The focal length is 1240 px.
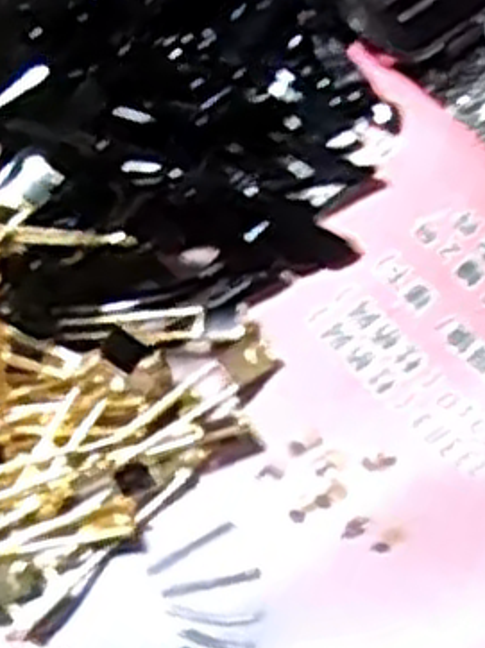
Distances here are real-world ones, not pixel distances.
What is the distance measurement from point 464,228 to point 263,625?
0.126m

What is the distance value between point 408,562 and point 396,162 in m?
0.126

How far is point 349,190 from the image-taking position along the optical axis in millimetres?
366

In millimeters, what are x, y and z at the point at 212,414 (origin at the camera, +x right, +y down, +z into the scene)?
(-8, 24, 339)

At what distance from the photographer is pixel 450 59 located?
0.381 metres

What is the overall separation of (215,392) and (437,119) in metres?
0.108

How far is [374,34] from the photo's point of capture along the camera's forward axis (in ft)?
1.236

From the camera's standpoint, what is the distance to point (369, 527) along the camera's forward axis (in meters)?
0.313

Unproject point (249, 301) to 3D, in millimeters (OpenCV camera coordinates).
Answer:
(2, -7, 357)

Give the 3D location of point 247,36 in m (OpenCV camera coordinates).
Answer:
(0.002, -0.091, 0.391)

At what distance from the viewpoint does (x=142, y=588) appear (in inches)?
12.47

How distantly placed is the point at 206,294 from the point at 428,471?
0.084 m

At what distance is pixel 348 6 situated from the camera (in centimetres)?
37.5

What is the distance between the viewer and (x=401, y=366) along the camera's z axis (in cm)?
34.1

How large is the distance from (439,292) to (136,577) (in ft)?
0.366

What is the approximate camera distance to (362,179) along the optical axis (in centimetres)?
36.7

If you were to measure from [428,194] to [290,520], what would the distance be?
104mm

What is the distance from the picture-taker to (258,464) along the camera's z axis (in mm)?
332
